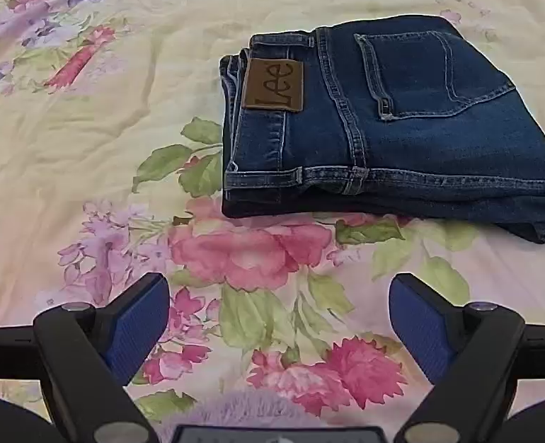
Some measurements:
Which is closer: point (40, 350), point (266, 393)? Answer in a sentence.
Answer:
The closer one is point (40, 350).
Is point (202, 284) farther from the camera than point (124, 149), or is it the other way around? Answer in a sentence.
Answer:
I think point (124, 149).
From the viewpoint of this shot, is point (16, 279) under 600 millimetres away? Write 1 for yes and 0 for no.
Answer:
1
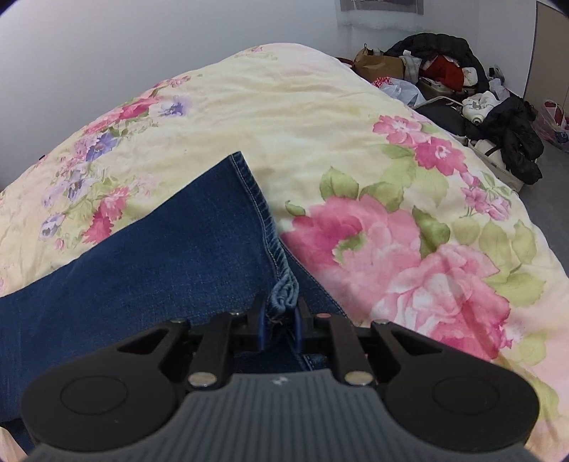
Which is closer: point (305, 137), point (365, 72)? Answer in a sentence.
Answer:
The closer one is point (305, 137).
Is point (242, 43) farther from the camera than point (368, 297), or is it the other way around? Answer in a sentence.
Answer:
I think point (242, 43).
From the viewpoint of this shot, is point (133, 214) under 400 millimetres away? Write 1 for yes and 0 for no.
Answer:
1
